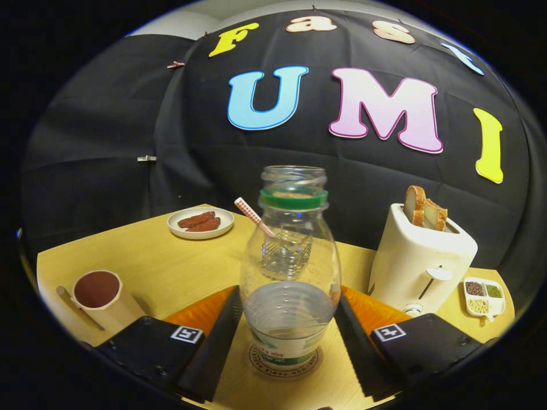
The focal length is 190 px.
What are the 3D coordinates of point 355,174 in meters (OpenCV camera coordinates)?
(0.223, -0.098, 0.468)

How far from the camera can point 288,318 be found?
0.09m

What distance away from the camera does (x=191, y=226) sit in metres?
0.51

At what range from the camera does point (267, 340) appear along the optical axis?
9.2 centimetres

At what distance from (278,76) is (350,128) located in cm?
35.1

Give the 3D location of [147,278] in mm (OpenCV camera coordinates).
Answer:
(-242, 154, 268)

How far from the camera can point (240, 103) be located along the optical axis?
60.7 centimetres

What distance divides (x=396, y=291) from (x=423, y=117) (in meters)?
0.51

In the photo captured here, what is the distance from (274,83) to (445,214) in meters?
0.66

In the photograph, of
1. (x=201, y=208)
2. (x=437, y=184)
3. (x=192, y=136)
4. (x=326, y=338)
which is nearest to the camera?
(x=326, y=338)

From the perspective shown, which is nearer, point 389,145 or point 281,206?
point 281,206

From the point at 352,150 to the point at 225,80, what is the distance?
2.138 ft

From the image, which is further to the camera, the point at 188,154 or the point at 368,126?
the point at 188,154

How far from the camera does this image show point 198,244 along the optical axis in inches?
17.02

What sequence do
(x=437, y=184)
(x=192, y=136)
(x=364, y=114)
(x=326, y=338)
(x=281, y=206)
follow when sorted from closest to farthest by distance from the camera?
1. (x=281, y=206)
2. (x=326, y=338)
3. (x=437, y=184)
4. (x=364, y=114)
5. (x=192, y=136)

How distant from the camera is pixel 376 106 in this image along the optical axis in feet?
1.29

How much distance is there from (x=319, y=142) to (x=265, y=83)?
13.48 inches

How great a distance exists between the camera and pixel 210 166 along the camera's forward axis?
2.460 ft

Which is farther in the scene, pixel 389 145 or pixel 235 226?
pixel 235 226

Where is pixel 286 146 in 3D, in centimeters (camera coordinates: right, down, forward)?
(3.7, -20.9, 55.5)

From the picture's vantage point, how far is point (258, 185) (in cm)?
64.0

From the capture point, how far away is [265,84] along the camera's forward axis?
54.2 cm

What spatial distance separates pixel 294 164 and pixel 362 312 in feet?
1.69
